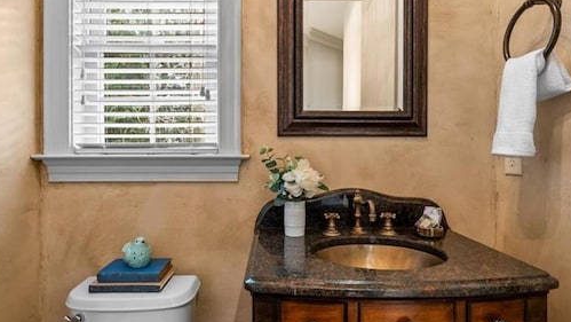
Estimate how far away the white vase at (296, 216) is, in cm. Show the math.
Edge pixels: (294, 200), (294, 237)
Actual size ≈ 13.1 cm
Size in the image = 237 - 200 = 37 px
Focal length ≈ 360 px
Depth = focal length · actual size / size in the image = 360 · 13.1 / 37 = 127.5 cm
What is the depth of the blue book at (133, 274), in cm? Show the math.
Edge pixels: (98, 271), (168, 269)
Actual size ≈ 24.1 cm
Size in the image = √((168 - 98)² + (271 - 269)²) = 70 px
Depth = focal length · actual size / size in the image = 360 · 24.1 / 70 = 123.9 cm
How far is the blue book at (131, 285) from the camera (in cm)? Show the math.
Edge pixels: (88, 291), (173, 276)
Actual size ≈ 29.4 cm
Size in the image = √((173 - 88)² + (291 - 276)²) = 86 px
Depth = focal length · actual size / size in the image = 360 · 29.4 / 86 = 123.1 cm
